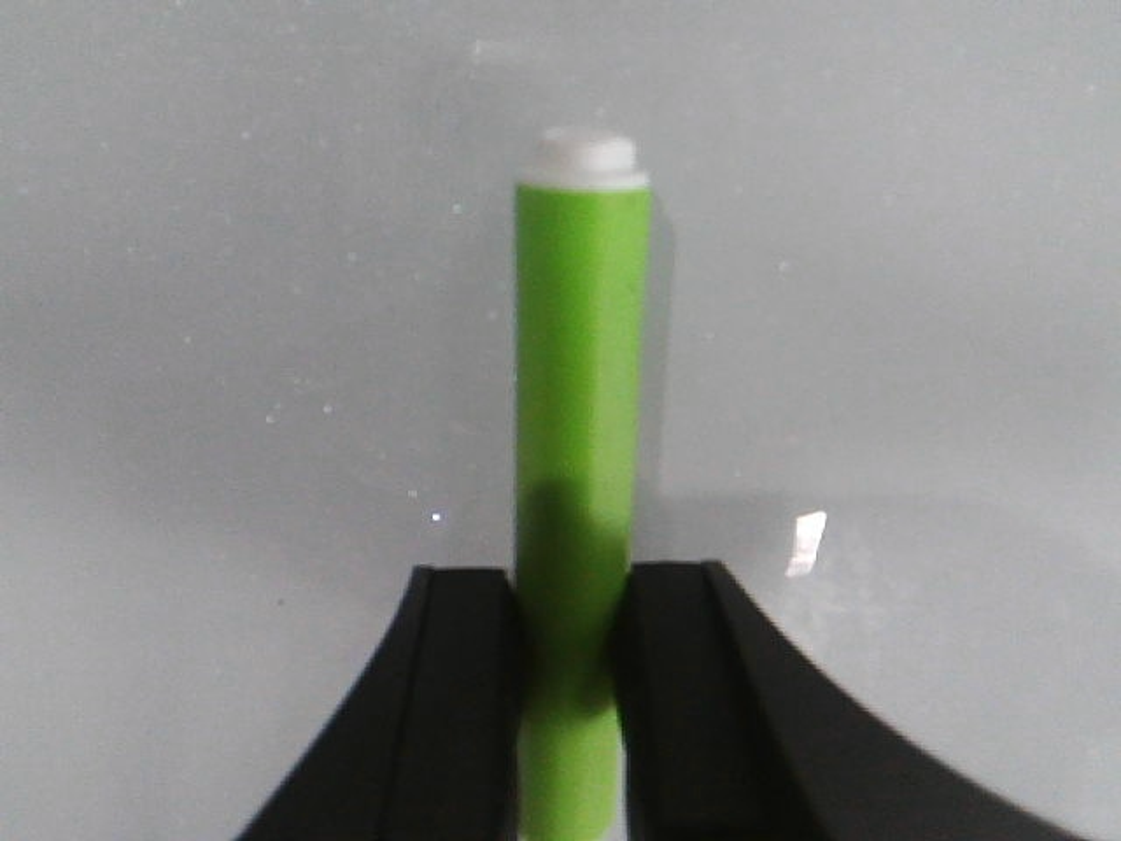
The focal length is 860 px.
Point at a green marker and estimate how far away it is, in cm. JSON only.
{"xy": [582, 193], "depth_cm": 8.8}
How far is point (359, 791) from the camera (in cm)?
7.6
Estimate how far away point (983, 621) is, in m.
0.133
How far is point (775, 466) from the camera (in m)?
0.127
